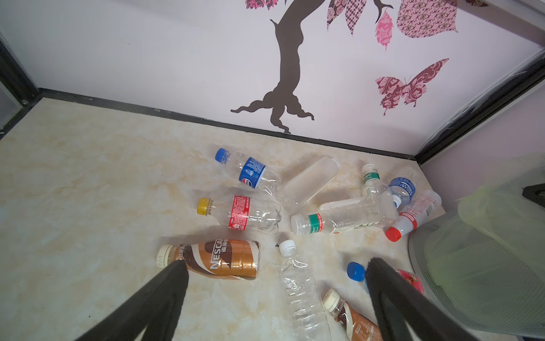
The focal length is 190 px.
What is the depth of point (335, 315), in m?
0.338
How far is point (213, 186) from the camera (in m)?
0.429
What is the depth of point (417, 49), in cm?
46.5
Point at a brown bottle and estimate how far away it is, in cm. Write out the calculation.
Location: (220, 258)
Edges: (157, 255), (259, 260)
Size in the image = sqrt((259 - 157)^2 + (260 - 255)^2) = 102 px
Physical size: about 16.3 cm
Distance from the camera = focal length * physical size / size in the image = 190 * 16.3 / 102 = 30.4 cm
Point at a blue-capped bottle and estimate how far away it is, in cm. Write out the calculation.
Location: (252, 173)
Edges: (217, 153), (277, 187)
Size in the image = sqrt((277 - 217)^2 + (187 - 153)^2) = 69 px
Physical size: about 15.4 cm
Distance from the camera = focal length * physical size / size in the image = 190 * 15.4 / 69 = 42.4 cm
